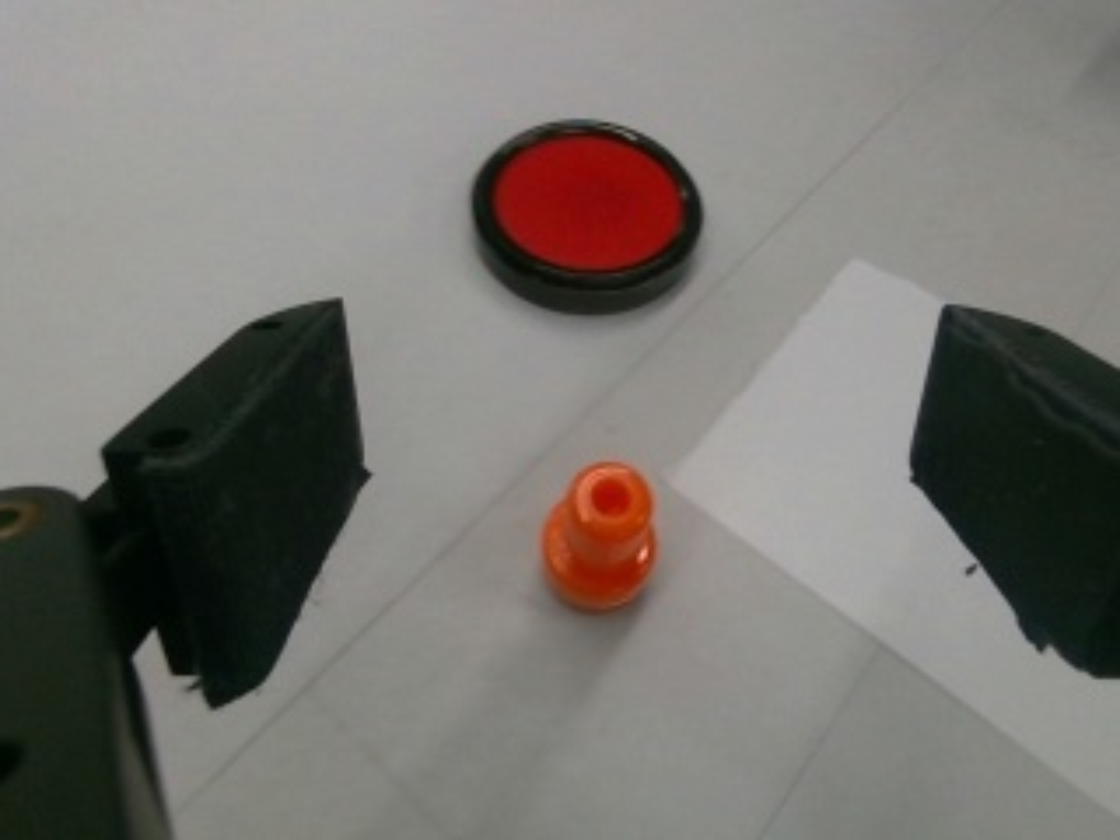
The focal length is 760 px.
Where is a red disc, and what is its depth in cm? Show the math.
Pixel: (589, 211)
Opposite edges: (495, 203), (680, 203)
Span in pixels = 680 − 495 = 185 px
Physical span ≈ 5.5 cm
Depth = focal length × physical span / span in pixels = 760 × 5.5 / 185 = 22.6 cm
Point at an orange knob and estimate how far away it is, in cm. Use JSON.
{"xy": [596, 533], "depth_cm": 14.9}
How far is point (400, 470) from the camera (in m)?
0.189
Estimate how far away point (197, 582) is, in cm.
7.3
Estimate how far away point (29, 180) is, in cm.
22.6
